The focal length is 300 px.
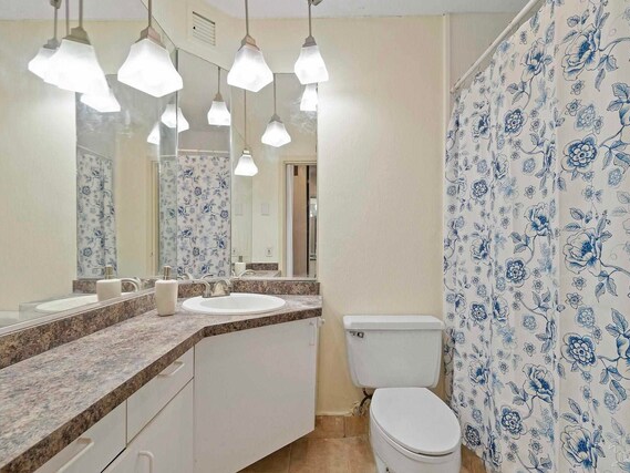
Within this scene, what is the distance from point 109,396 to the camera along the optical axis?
63cm

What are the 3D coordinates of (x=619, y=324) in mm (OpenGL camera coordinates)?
(741, -212, -735)

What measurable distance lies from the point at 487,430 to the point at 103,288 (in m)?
1.70

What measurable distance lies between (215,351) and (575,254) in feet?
3.98

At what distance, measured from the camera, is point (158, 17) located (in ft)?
4.95

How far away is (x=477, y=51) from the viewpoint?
1.72 meters

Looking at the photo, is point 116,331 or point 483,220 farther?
point 483,220

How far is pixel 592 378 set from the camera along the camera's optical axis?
80 centimetres

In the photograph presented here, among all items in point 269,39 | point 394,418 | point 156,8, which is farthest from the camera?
point 269,39

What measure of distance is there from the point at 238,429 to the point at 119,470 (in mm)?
603

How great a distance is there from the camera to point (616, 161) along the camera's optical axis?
748 mm

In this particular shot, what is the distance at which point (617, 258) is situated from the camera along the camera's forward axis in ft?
2.42

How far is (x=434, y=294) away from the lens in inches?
68.6

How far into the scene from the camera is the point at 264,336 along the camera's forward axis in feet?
4.16

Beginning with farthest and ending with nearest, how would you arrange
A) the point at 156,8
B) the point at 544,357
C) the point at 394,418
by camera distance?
the point at 156,8 > the point at 394,418 > the point at 544,357

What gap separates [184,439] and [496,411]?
46.6 inches

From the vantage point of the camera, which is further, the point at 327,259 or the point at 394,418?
the point at 327,259

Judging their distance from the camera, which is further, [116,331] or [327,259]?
[327,259]

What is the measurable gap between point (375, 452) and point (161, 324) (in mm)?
1009

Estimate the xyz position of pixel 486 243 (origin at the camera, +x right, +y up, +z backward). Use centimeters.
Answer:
(77, -3, -135)

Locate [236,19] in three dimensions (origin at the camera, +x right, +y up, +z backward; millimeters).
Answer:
(-452, 1251, -1753)

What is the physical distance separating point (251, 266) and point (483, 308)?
1.21m

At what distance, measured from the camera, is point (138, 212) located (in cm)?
143
